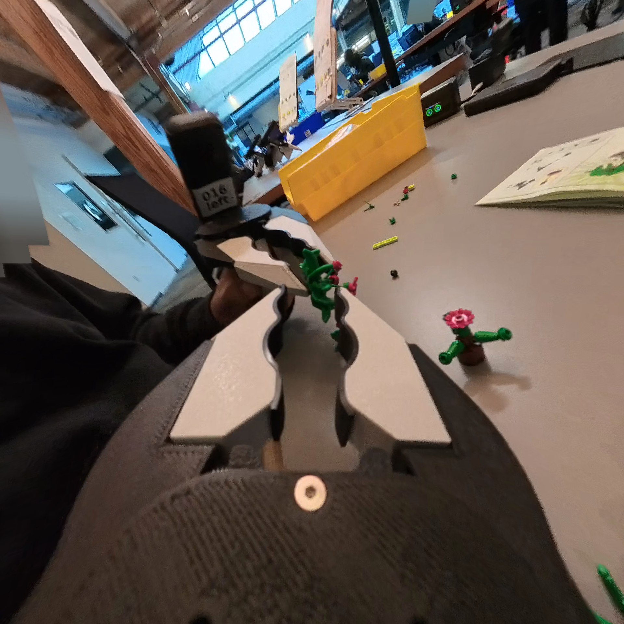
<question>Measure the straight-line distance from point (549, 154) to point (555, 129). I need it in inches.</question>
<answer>~3.0 inches</answer>
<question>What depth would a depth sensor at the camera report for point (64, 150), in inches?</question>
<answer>~162.1 inches</answer>
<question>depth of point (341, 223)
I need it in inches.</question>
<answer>~18.3 inches</answer>
